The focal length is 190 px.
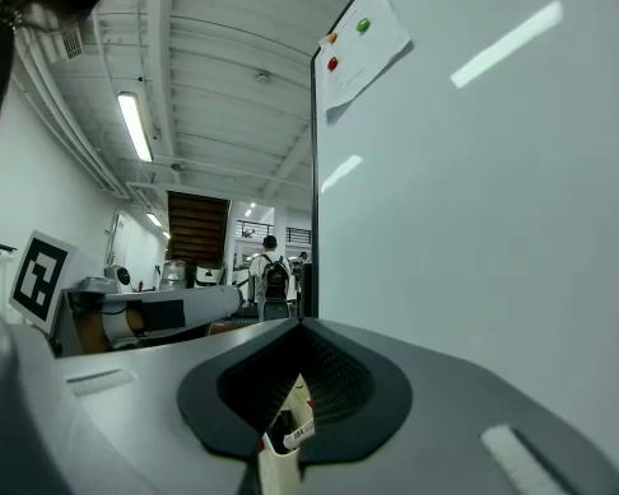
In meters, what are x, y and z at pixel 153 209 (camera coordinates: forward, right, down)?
(3.456, -3.420, -0.779)

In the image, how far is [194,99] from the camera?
1473 mm

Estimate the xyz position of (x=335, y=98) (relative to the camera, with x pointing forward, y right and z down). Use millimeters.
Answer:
(273, 46, -254)

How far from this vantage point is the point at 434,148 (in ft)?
0.435

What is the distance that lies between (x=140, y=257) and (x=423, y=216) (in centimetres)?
549.3

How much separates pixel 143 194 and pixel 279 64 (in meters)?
3.434

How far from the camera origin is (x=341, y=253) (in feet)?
0.813

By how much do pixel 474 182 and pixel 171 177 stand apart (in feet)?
12.519

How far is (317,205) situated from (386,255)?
16.4cm

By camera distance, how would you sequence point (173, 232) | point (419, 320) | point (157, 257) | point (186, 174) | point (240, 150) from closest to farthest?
point (419, 320)
point (240, 150)
point (186, 174)
point (173, 232)
point (157, 257)

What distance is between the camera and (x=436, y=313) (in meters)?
0.131

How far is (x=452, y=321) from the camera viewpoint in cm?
11.8

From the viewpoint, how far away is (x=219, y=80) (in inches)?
51.76

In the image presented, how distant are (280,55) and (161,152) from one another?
2210 millimetres

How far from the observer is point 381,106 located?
0.608 ft

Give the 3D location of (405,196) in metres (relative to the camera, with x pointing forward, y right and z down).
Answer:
(0.163, 0.089, -0.046)

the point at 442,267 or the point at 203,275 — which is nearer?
the point at 442,267

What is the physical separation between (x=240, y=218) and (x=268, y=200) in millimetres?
638

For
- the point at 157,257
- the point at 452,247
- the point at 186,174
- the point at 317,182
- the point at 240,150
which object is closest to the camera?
the point at 452,247

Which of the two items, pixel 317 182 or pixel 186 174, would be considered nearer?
pixel 317 182

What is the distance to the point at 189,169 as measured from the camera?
8.756 feet

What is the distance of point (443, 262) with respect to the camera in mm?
129

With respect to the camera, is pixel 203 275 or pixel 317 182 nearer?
pixel 317 182
